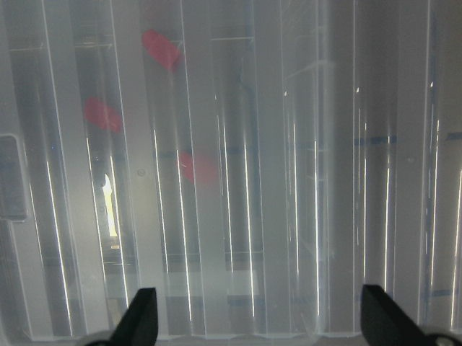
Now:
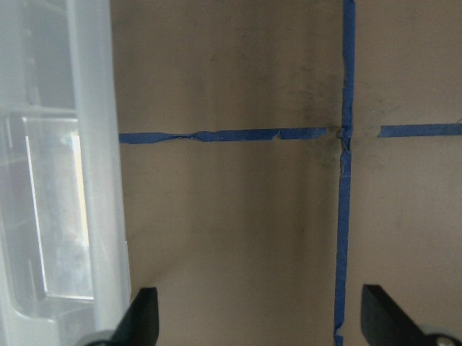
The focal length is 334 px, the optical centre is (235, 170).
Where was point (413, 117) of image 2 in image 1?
out of view
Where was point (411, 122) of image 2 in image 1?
out of view
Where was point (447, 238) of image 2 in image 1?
out of view
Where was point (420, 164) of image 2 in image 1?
out of view
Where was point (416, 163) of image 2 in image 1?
out of view
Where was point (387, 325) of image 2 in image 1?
on the gripper
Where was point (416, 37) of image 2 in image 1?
out of view
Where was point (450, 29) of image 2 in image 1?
out of view
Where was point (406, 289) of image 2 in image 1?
out of view
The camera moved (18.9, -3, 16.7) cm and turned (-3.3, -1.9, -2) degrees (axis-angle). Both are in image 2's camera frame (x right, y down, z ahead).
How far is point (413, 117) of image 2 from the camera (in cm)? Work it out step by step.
Match in image 1: out of view, so can't triangulate
Depth ≈ 28.7 cm
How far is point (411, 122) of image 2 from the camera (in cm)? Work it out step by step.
Match in image 1: out of view, so can't triangulate
Depth ≈ 28.8 cm
